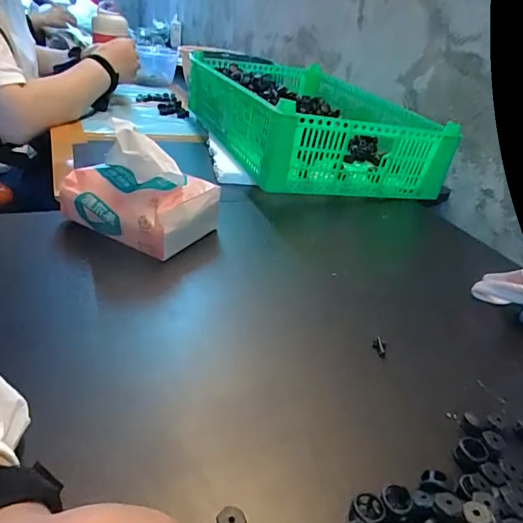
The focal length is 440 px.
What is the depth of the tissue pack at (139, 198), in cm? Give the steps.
Opposite edges: (72, 169), (183, 250)
Physical span: about 13.9 cm
Span in pixels = sqrt((183 - 72)^2 + (250 - 169)^2) = 137 px
Depth = focal length * physical span / span in pixels = 440 * 13.9 / 137 = 44.6 cm
